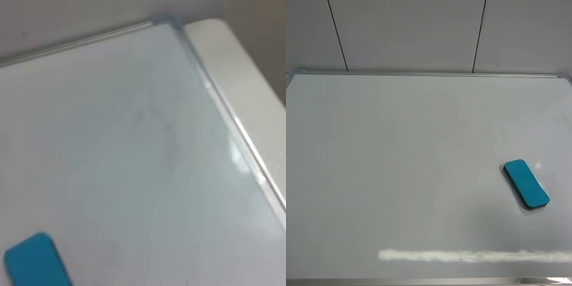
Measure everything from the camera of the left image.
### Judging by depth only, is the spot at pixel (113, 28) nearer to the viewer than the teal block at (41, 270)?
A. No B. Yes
A.

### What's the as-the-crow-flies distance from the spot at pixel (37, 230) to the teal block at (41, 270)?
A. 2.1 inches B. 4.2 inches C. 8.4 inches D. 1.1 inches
A.

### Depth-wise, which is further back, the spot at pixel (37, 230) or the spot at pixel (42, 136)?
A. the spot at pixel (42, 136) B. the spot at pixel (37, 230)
A.

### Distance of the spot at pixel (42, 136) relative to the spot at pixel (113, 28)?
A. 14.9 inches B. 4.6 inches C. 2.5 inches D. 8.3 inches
D.

